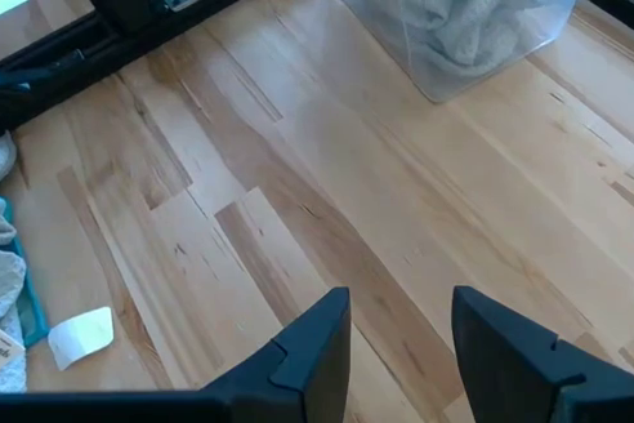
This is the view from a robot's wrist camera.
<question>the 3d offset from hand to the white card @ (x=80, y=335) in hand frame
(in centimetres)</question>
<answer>23.2 cm to the left, 12.9 cm down, 17.2 cm forward</answer>
